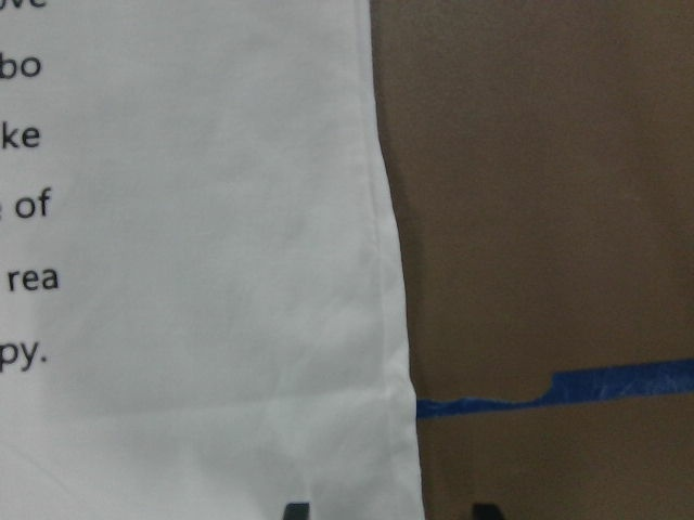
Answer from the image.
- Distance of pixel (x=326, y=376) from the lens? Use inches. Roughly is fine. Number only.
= 6
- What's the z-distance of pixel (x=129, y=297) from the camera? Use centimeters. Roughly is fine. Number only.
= 16
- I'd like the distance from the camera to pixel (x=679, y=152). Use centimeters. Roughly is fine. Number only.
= 15
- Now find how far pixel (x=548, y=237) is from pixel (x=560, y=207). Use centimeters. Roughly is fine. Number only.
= 1
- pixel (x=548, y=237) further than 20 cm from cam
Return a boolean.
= False
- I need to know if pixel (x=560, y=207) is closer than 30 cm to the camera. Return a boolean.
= True
